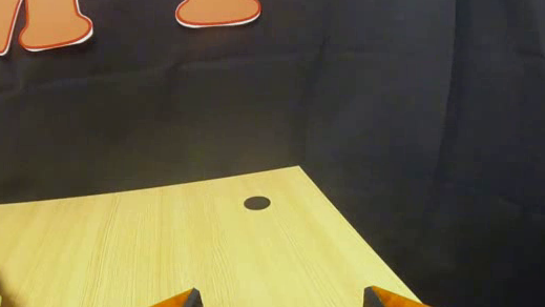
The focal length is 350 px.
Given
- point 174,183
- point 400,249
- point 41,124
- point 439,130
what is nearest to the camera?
point 41,124

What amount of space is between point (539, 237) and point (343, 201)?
1.689ft

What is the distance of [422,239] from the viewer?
777mm

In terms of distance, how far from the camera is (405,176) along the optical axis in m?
0.775

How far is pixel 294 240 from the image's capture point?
1.808ft

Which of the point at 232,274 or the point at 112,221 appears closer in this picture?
the point at 232,274

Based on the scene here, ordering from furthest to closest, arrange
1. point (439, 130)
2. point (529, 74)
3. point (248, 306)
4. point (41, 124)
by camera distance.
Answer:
point (439, 130)
point (41, 124)
point (529, 74)
point (248, 306)

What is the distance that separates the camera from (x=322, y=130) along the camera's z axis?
0.786 metres

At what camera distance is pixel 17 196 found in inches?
24.98

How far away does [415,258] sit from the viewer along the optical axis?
0.807 meters

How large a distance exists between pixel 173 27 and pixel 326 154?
480mm

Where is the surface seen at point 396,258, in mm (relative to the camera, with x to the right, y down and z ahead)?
(344, 331, 859)

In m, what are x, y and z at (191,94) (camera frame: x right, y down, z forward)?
(-0.161, -0.133, 0.652)

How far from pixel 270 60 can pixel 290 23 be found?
0.095 meters

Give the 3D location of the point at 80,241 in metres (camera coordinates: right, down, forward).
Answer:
(-0.355, 0.186, 0.536)

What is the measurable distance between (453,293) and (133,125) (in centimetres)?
88.7

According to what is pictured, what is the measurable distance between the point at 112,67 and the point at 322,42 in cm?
42.8

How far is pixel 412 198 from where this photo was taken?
2.562ft

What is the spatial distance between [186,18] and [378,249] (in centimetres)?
81.4

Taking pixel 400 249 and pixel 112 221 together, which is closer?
pixel 112 221

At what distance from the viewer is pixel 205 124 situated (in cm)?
69.7

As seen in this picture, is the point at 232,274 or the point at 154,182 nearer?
the point at 232,274

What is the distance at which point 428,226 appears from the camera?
2.482 ft
